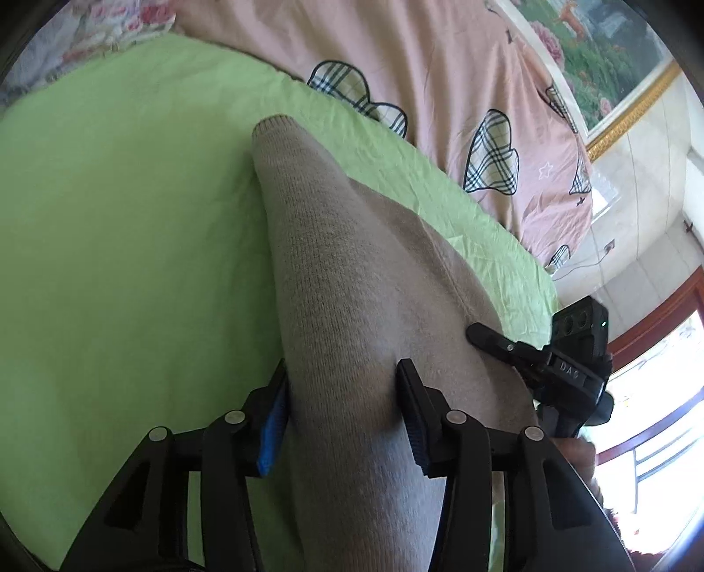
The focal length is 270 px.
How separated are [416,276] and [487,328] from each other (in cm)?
7.6

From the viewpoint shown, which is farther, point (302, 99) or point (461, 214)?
point (461, 214)

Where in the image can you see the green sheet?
[110, 229]

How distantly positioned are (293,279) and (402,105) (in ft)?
1.323

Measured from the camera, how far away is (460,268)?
0.231 m

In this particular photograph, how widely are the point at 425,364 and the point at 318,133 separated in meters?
0.282

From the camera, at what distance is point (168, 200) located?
0.455ft

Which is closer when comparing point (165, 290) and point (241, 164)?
point (165, 290)

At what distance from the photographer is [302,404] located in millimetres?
100

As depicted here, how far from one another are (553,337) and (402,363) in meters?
0.246

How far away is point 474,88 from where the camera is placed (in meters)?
0.323

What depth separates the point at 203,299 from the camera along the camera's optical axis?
132mm

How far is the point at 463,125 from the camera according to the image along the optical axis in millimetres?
387

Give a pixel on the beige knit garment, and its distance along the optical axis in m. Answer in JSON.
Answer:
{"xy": [352, 273], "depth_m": 0.126}

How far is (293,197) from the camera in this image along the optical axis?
0.146m

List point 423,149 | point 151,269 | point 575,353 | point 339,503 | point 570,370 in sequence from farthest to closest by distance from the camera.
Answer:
1. point 423,149
2. point 575,353
3. point 570,370
4. point 151,269
5. point 339,503

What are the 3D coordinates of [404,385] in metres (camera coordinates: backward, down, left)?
(-0.103, 0.037, -0.023)

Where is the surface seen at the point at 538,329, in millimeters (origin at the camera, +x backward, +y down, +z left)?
(-520, 83, -448)

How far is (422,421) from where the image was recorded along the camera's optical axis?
8.0cm
